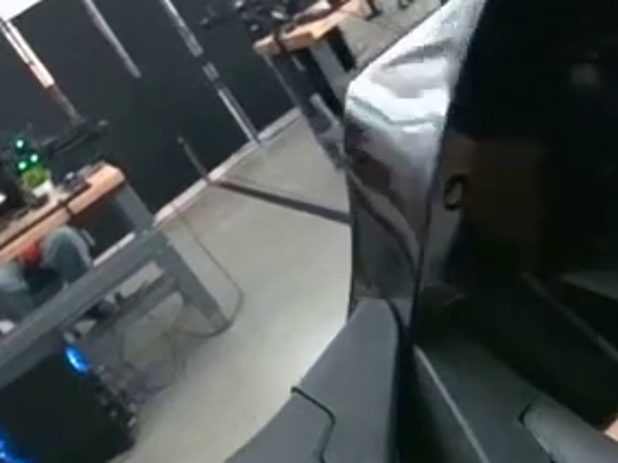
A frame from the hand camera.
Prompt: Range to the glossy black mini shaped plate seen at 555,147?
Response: 0.13 m

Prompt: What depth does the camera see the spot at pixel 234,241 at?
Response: 3.76 m

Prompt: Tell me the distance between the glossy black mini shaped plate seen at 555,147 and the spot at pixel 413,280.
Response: 0.04 m

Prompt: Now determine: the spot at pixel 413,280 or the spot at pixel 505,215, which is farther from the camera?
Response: the spot at pixel 505,215

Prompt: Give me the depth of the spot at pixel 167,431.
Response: 2.59 m

